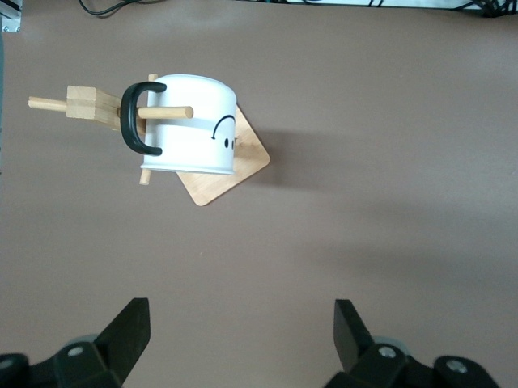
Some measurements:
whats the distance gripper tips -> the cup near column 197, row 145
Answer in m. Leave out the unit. 0.170
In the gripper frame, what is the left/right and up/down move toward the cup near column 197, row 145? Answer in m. left 0.048 and up 0.099
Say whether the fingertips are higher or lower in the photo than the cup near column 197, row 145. lower
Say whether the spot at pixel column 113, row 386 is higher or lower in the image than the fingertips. lower
